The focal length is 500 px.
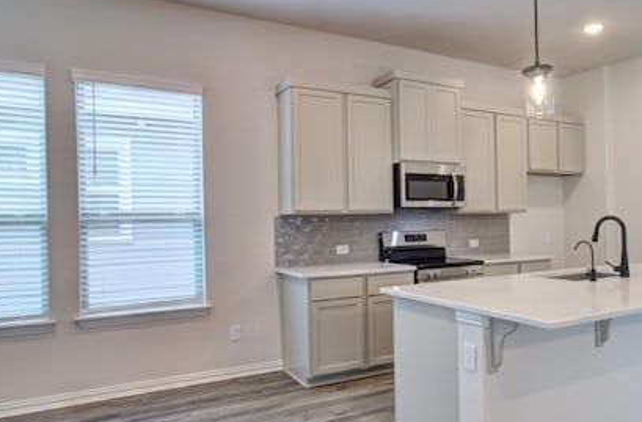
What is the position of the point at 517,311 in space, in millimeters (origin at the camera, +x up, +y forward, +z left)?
(-380, 1834, -743)

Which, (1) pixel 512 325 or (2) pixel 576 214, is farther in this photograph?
(2) pixel 576 214

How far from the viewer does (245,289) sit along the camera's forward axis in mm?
4060

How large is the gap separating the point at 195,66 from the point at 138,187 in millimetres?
1016

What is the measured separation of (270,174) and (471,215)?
2.15 metres

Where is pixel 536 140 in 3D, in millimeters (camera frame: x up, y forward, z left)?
(745, 5144, -2273)

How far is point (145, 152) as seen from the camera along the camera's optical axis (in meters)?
3.78

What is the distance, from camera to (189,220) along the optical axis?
153 inches

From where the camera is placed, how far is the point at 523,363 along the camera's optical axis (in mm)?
2109

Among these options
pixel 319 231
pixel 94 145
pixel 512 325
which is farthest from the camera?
pixel 319 231

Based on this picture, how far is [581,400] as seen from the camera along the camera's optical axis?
227cm

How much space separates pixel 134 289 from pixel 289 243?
3.99 ft

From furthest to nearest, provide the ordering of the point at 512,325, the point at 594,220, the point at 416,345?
the point at 594,220
the point at 416,345
the point at 512,325

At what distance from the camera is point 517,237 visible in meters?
5.31

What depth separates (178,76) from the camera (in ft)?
12.8

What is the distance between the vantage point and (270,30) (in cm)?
422

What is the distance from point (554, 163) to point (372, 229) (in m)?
2.26

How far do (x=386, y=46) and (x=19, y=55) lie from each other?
2877mm

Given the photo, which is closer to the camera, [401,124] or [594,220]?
[401,124]

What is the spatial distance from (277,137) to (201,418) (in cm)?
218

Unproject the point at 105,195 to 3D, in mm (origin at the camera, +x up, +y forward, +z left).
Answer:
(106, 3664, 1484)

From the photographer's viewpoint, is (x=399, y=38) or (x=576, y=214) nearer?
(x=399, y=38)

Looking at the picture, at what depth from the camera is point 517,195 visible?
4.98 metres
